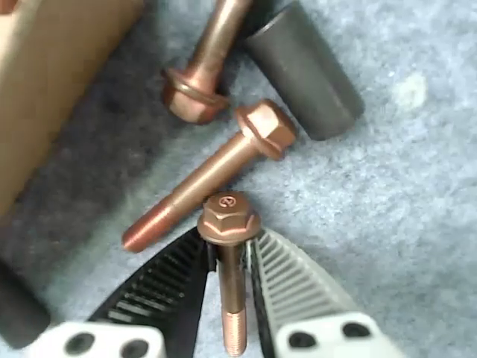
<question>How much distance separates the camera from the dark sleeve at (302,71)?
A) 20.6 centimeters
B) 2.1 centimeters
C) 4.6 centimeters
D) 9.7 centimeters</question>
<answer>D)</answer>
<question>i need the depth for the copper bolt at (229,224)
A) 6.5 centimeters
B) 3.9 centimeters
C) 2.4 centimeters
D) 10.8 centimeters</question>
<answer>D)</answer>
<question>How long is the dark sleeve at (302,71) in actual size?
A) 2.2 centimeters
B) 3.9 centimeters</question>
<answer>B)</answer>
